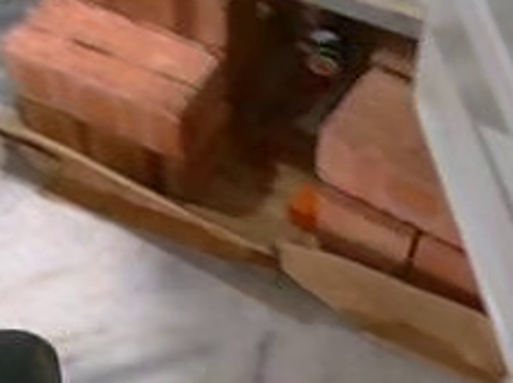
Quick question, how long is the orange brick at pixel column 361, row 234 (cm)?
~8.9 cm

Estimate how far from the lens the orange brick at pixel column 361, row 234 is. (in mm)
~816 mm

